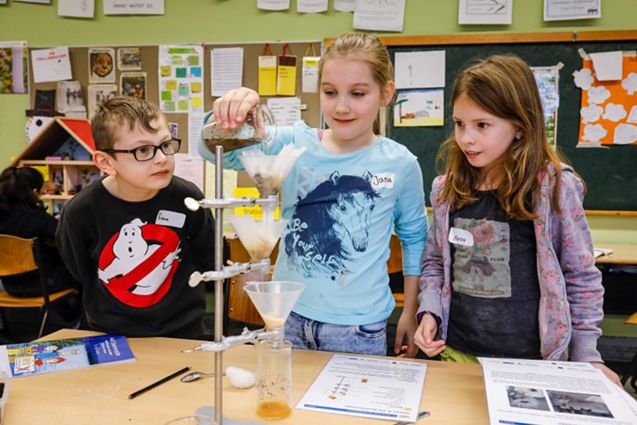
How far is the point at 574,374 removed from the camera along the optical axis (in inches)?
42.6

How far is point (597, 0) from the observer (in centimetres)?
330

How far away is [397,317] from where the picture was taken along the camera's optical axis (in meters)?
3.69

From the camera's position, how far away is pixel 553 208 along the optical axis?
4.26 feet

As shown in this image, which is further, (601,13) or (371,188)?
(601,13)

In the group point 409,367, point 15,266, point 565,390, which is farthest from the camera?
point 15,266

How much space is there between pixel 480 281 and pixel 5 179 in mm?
3117

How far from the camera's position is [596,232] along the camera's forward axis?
3.46m

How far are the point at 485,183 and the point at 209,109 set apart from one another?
2.77m

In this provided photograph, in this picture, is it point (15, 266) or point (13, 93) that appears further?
point (13, 93)

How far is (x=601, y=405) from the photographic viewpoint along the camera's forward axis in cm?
94

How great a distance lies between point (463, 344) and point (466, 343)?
0.01 meters

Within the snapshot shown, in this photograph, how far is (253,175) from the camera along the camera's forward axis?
0.98 metres

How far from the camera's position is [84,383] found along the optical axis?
1.14 meters

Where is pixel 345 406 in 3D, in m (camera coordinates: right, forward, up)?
(0.05, 1.01, -0.39)

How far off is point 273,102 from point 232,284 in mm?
1927

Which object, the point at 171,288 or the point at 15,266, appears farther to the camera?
the point at 15,266

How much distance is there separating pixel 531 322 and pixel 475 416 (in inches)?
17.7

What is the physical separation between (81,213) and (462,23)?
289 cm

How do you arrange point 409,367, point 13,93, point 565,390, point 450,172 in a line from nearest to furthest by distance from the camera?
point 565,390 → point 409,367 → point 450,172 → point 13,93

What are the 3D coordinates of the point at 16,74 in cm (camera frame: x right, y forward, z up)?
(-241, 400, 110)

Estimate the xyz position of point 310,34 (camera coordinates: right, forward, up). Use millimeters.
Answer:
(-60, 3646, 1295)

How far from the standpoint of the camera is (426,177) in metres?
3.64
